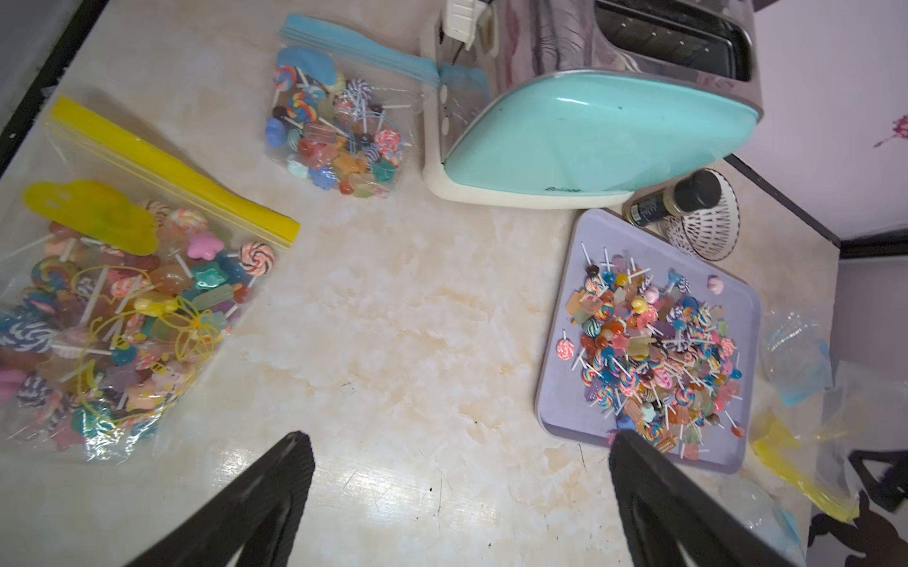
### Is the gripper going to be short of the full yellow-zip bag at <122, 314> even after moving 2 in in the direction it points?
Yes

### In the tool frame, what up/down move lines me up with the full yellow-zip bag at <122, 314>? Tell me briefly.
Move 3.6 cm down.

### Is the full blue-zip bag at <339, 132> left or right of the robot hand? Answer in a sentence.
Aligning the TCP with the full blue-zip bag at <339, 132> requires a shift to the left.

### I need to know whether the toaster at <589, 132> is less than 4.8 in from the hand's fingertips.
No

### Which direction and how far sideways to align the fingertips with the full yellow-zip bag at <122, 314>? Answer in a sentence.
The left-right offset of the full yellow-zip bag at <122, 314> with respect to the end effector is 23.3 cm left.

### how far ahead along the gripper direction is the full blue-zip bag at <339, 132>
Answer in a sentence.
To be level with the full blue-zip bag at <339, 132>, the gripper must still advance 26.6 cm.

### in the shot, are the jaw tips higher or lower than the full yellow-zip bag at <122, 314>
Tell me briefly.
The jaw tips are lower in the shot.

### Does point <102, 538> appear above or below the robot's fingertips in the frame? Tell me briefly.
In the frame, point <102, 538> is below the robot's fingertips.

